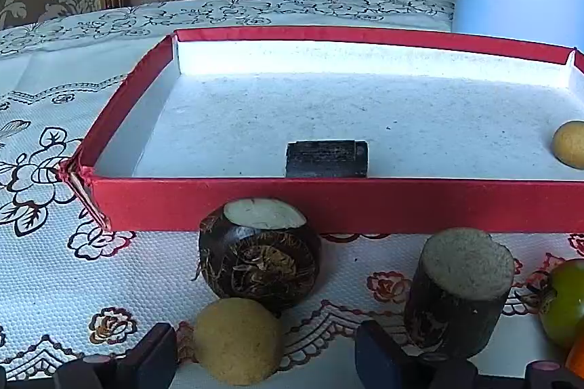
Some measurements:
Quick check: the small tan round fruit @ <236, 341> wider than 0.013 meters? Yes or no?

Yes

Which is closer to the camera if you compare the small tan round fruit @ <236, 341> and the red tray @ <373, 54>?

The small tan round fruit

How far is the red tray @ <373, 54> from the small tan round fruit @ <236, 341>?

~266 millimeters

